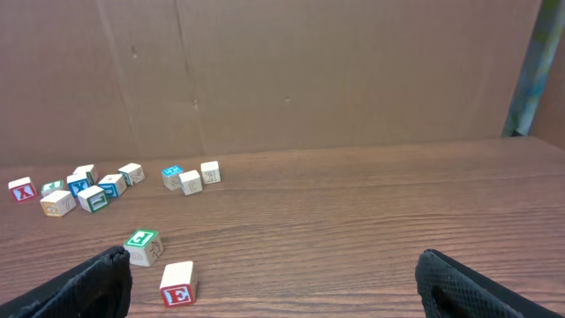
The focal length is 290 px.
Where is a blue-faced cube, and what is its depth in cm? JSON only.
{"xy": [171, 172], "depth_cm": 50.3}
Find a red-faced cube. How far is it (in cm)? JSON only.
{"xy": [179, 282], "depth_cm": 28.6}
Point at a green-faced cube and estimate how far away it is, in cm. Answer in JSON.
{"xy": [144, 246], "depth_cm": 33.6}
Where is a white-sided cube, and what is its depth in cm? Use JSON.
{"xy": [57, 203], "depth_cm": 44.5}
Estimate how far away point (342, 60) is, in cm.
55.3
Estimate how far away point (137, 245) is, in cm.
33.9
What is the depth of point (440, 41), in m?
0.539
